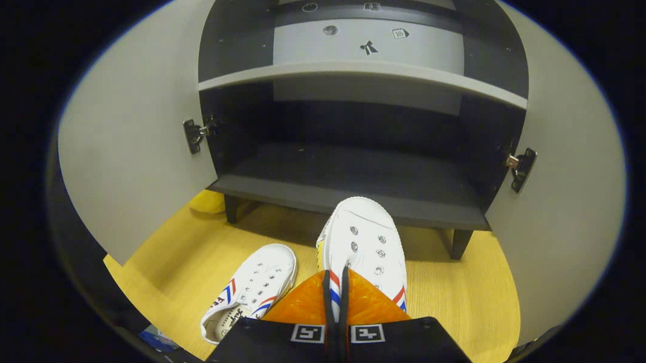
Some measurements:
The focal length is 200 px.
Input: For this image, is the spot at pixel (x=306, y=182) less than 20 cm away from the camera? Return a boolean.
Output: false
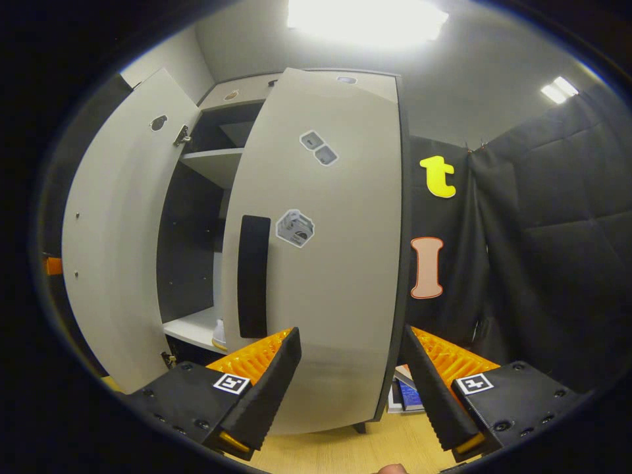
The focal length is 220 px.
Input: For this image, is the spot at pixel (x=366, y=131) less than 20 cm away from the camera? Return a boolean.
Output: false
